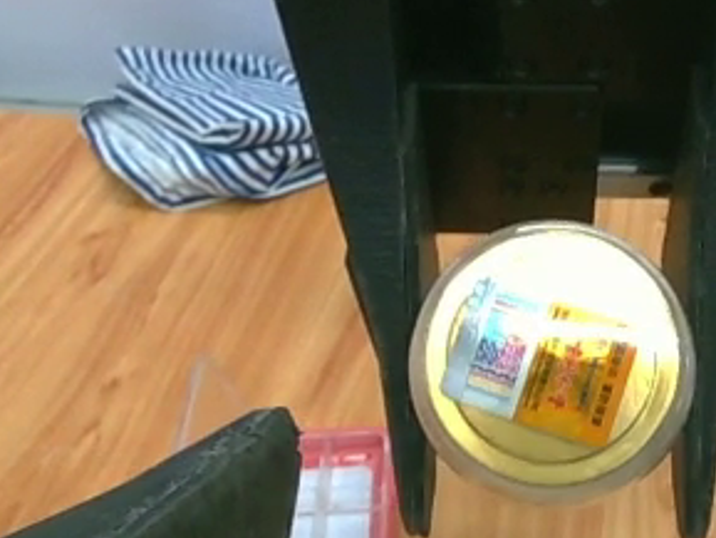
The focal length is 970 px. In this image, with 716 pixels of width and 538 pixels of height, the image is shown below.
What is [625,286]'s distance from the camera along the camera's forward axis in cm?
13.5

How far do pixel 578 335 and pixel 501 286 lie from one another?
1.3 cm

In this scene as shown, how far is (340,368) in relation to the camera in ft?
1.710

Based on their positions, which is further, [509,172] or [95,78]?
[95,78]

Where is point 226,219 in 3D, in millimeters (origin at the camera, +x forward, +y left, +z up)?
(643, 81, 31)

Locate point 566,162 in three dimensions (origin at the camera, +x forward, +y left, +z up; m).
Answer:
(0.212, -0.046, 0.024)

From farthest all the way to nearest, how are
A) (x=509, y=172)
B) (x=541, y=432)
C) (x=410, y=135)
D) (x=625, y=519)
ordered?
(x=625, y=519) → (x=509, y=172) → (x=410, y=135) → (x=541, y=432)

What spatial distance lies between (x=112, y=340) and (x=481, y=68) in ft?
1.325

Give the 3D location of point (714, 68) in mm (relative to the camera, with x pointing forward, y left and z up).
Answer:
(164, -63, 36)

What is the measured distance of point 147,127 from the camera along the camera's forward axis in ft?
2.278

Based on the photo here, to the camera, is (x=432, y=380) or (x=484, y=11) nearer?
(x=432, y=380)

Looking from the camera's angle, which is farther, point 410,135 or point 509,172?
point 509,172

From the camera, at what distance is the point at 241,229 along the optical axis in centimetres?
63.1

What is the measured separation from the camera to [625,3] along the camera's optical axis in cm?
17.7

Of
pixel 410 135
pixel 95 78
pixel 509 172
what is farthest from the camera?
pixel 95 78

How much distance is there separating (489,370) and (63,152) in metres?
0.643

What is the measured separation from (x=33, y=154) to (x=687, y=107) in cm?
61.8

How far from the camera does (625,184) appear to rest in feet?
0.733

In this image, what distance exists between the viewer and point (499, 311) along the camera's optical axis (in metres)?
0.137

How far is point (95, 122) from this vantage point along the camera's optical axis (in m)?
0.732

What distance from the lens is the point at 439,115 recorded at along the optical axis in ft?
0.669

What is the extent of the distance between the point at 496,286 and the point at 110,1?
741 mm

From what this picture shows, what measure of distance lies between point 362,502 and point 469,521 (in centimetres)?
4.9
